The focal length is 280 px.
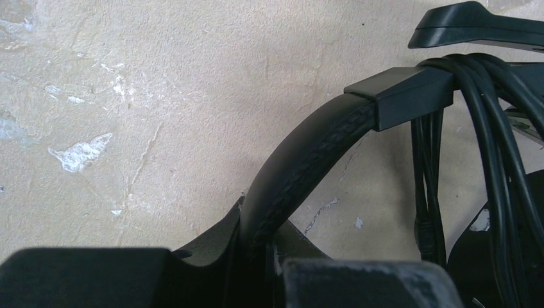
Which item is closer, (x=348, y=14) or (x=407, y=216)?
(x=348, y=14)

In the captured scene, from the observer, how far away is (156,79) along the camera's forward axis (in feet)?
0.451

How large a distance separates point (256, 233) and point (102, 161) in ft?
0.332

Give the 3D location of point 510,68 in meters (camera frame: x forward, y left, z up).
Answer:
(0.088, -0.076, 0.029)

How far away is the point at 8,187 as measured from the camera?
0.137 m

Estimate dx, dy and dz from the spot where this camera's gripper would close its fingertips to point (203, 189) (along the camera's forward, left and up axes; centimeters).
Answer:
(0.1, 3.2, 0.7)

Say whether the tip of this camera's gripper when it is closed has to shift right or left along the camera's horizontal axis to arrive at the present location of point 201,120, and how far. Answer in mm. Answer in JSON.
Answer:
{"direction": "left", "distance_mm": 31}

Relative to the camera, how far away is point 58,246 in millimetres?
144

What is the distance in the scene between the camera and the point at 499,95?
0.091m

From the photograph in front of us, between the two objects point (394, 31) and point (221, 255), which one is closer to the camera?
point (221, 255)

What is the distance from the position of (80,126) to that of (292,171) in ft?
0.386

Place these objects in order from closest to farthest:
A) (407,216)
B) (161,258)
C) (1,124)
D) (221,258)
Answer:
(161,258), (221,258), (1,124), (407,216)

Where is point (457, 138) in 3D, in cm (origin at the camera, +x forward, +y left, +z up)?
(16.3, -10.8, 1.1)

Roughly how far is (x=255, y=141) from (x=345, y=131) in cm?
7.5

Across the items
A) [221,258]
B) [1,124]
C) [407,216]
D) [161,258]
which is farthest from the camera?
[407,216]

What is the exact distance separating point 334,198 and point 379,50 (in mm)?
86

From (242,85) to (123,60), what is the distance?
59 mm

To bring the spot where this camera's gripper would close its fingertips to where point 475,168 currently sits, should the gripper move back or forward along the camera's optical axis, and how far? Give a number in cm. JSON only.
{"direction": "forward", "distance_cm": 2.0}

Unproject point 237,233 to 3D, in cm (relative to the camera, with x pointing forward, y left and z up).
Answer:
(9.7, 1.4, -2.7)

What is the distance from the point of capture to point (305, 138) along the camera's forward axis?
0.085 m

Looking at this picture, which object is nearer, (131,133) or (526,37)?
(526,37)

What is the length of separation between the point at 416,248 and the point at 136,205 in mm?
168

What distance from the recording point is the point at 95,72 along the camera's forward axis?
13.4 centimetres

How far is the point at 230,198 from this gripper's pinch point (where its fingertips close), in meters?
0.018

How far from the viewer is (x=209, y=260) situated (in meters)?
0.069

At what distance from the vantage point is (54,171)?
0.454 ft

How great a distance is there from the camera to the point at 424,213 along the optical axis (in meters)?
0.139
